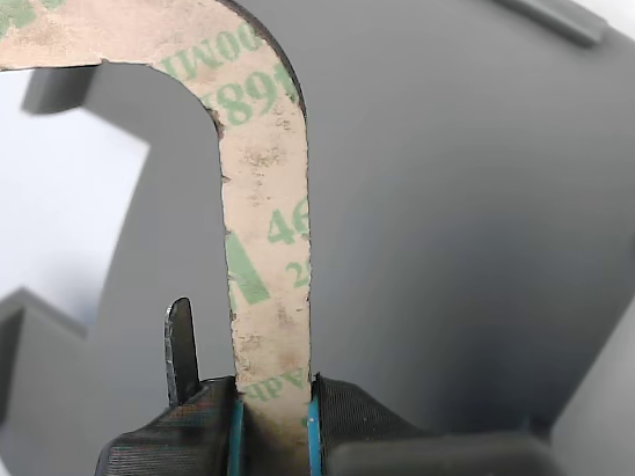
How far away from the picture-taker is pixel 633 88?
0.617 ft

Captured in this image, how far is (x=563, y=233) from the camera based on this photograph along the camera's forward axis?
8.09 inches

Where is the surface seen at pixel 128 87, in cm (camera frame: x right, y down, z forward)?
(-5.6, -4.5, 22.7)

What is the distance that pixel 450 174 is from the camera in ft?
0.690

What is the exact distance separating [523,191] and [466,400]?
63 millimetres

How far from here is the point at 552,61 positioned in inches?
7.60

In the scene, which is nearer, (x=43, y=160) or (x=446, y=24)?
(x=446, y=24)

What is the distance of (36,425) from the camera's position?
277 mm

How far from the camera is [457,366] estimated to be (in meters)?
0.224

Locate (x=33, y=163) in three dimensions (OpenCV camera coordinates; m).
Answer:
(-0.107, -0.028, 0.283)

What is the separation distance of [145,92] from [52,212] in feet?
0.267

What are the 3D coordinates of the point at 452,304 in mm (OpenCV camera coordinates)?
(37, 18, 220)

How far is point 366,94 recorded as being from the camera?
210 mm

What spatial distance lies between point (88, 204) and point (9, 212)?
0.041 metres

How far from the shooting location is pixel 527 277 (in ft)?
0.694

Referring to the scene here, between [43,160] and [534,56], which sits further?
[43,160]

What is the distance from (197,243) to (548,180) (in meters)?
0.103

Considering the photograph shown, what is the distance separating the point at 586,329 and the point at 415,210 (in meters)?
0.059

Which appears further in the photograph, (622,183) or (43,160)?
(43,160)

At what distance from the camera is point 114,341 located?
254 mm
